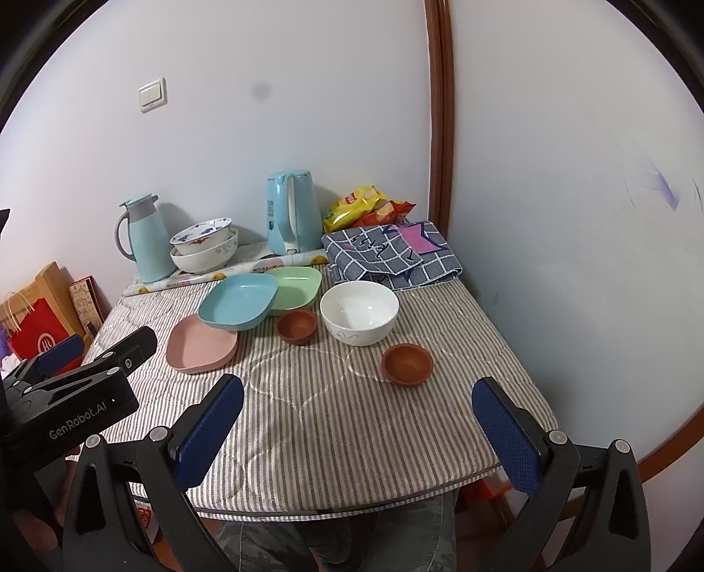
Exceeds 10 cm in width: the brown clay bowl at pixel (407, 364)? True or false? False.
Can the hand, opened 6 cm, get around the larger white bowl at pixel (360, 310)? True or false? False.
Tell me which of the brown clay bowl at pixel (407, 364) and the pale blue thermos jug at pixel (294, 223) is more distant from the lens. pale blue thermos jug
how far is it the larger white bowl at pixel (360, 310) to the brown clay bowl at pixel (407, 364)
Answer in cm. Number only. 12.9
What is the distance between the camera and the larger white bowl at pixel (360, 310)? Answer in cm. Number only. 46.3
